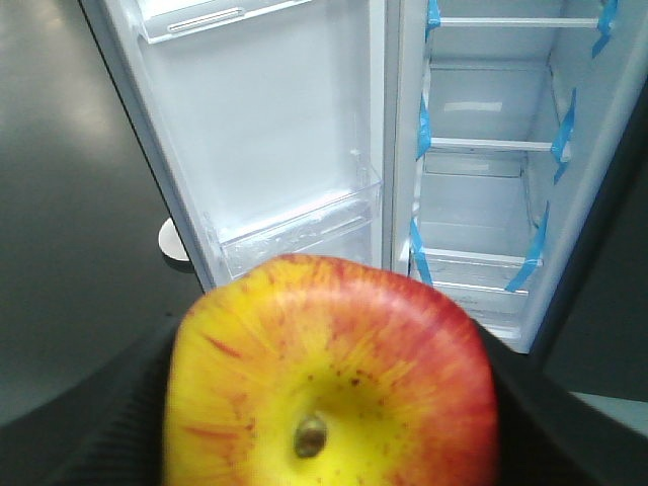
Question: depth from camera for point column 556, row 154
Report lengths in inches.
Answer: 39.7 in

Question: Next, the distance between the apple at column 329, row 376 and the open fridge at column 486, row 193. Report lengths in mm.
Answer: 1418 mm

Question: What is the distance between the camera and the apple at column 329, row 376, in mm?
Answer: 88 mm

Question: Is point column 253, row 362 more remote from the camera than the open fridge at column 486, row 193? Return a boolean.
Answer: false

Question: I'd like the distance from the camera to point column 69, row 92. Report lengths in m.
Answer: 2.634 m

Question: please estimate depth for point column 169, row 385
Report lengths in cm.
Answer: 9.1 cm

